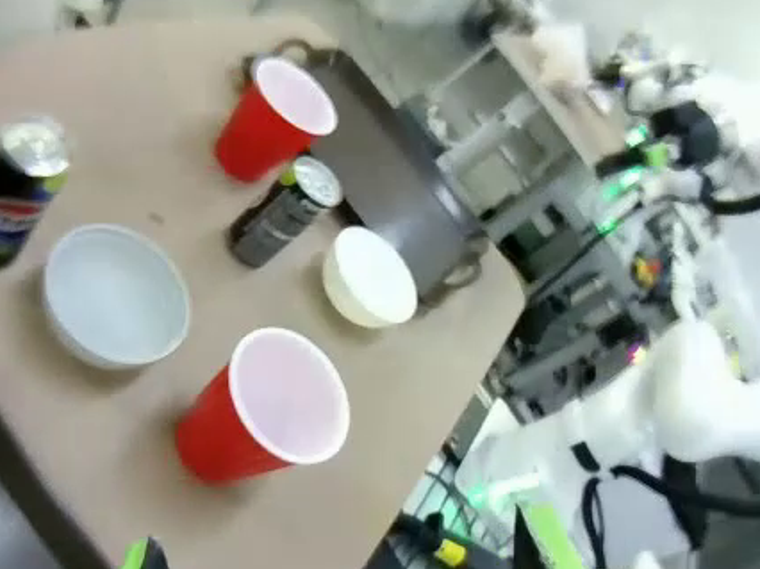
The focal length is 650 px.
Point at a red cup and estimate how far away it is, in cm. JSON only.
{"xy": [266, 405], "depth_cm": 46.3}
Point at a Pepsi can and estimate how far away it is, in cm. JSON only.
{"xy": [16, 191], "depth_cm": 37.5}
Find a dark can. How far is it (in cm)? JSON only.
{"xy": [284, 209], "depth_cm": 55.4}
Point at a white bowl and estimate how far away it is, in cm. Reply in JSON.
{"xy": [115, 293], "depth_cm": 49.5}
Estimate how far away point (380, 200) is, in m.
0.850
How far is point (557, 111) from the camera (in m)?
2.047
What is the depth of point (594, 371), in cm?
325.2
